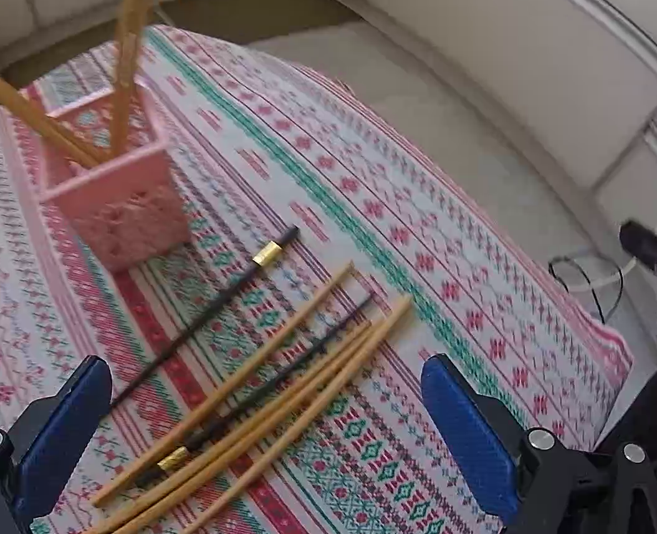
Prompt: Compare the depth of the point at [409, 321] and the point at [73, 43]. Which is farther?
Response: the point at [73, 43]

Prompt: the point at [531, 441] vs the point at [132, 64], which is further away
Response: the point at [132, 64]

Prompt: Determine the distance from the point at [409, 321] to the point at [132, 64].
Response: approximately 24.8 centimetres

Prompt: which is nearer, the point at [212, 257] or the point at [278, 69]
Response: the point at [212, 257]

